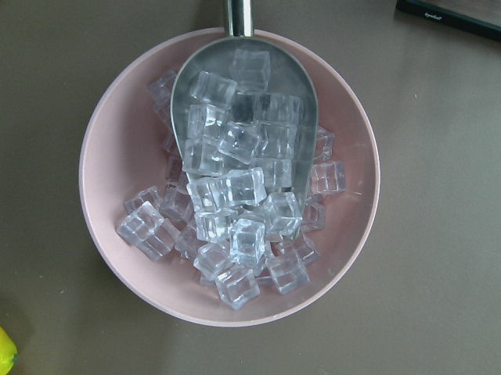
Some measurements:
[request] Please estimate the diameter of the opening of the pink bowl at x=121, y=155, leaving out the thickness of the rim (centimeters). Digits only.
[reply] 19.1
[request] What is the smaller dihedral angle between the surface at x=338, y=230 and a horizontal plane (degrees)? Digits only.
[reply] 79
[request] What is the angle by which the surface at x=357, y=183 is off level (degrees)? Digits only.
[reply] 80
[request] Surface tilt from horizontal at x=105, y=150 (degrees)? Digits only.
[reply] 72
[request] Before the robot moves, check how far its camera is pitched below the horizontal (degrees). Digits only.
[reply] 88
